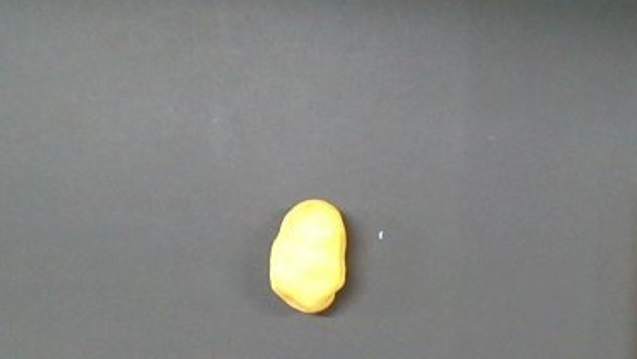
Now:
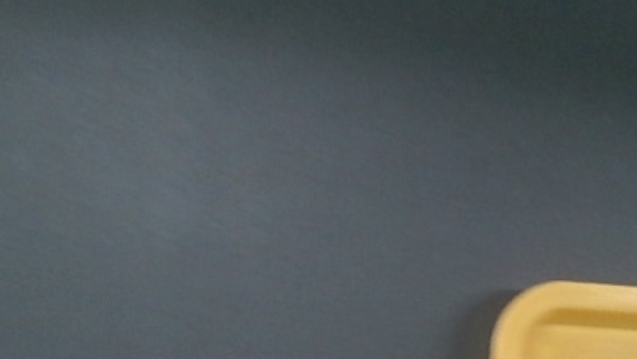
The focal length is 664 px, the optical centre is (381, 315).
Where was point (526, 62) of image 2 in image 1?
out of view
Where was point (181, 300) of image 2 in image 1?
[481, 195]
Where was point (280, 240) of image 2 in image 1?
[541, 153]
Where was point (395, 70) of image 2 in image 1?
[610, 35]
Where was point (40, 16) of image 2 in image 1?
[382, 19]
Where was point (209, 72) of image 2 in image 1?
[491, 47]
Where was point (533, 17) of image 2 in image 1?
out of view
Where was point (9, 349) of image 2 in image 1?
[376, 234]
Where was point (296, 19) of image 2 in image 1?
[545, 6]
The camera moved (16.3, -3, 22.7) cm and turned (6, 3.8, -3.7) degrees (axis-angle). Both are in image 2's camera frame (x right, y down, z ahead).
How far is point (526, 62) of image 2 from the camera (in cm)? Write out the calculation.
Match in image 1: out of view, so can't triangulate
Estimated depth ≈ 37.1 cm
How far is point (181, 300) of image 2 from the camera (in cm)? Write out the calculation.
Match in image 1: (481, 195)
Lens distortion: small
Without the rotation = (481, 195) rotated by (-6, -3.8, 3.7) degrees = (440, 271)
Disparity in x = 440 − 181 = 259 px
Pixels from centre = 440 − 381 = 59 px
Depth = (focal length × move right − pixels from centre × move ahead) / disparity = (664 × 16.3 − 59 × 22.7) / 259 = (10823.2 − 1339.3) / 259 = 9483.9 / 259 = 36.6 cm
